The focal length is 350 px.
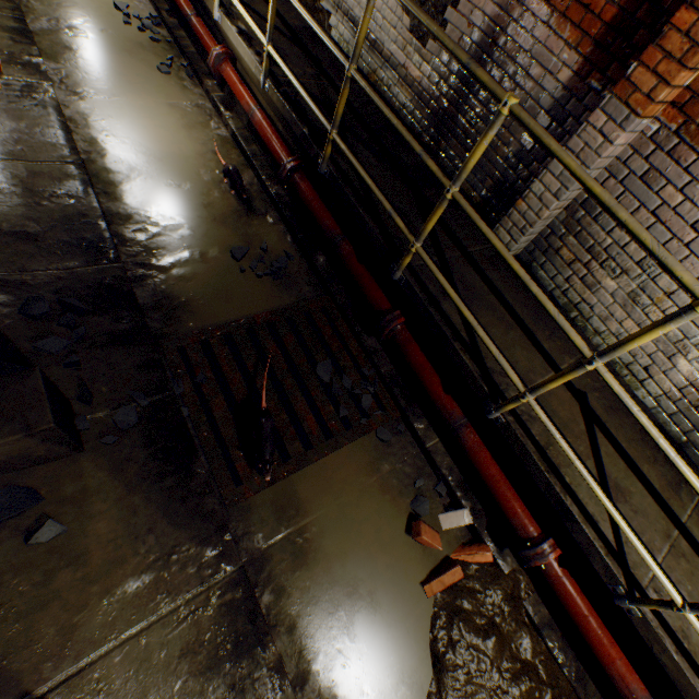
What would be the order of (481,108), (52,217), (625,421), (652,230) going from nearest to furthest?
1. (652,230)
2. (625,421)
3. (52,217)
4. (481,108)

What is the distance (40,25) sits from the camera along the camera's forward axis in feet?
13.9

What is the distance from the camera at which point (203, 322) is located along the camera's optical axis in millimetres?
3041

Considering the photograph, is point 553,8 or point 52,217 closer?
point 553,8

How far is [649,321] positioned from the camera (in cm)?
268

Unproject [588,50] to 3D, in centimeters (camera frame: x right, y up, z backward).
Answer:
(169, 211, -247)

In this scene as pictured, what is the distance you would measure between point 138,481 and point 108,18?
6249 mm

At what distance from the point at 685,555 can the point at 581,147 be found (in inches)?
112

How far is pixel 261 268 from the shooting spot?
354cm

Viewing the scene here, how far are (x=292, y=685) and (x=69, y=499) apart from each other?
171 centimetres

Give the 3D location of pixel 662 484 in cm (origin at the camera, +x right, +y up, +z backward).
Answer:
(225, -97, -251)

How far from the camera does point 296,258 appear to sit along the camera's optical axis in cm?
376

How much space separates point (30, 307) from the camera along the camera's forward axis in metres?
2.41

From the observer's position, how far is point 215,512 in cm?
228

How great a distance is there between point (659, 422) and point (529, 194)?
2.13 meters

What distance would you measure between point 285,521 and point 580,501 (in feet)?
6.41

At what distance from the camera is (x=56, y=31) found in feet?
14.0

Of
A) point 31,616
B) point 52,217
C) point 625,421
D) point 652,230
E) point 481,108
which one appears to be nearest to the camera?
point 31,616

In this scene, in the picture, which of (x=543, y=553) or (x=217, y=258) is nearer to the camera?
(x=543, y=553)

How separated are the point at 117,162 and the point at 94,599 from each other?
12.6 feet

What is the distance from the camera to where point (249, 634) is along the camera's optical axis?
204 centimetres

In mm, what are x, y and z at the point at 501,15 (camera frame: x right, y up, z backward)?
(1241, 2717, -2846)

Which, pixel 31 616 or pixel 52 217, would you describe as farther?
pixel 52 217
